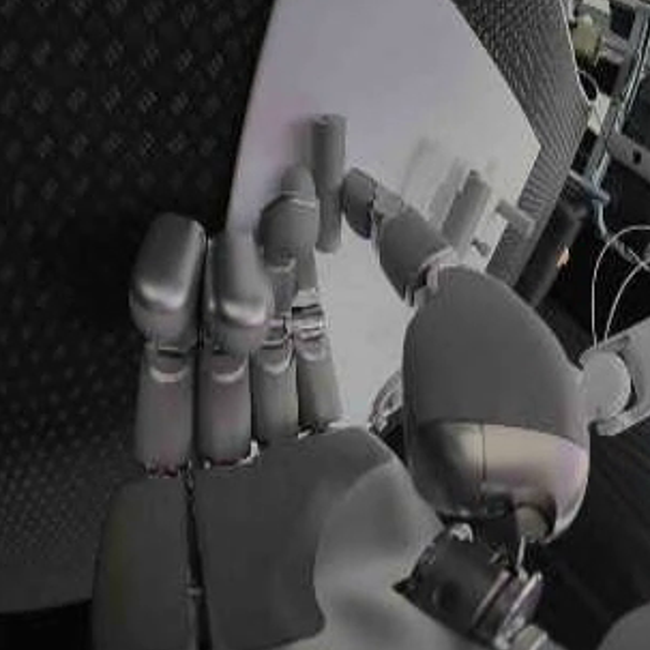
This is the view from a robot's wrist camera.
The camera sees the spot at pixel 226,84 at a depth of 8.4 cm.
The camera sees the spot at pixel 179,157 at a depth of 9.0 cm.
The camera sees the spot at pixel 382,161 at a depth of 14.7 cm.
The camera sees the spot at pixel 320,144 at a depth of 11.1 cm.
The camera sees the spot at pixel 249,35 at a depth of 7.8 cm.
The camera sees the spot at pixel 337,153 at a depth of 11.4 cm.
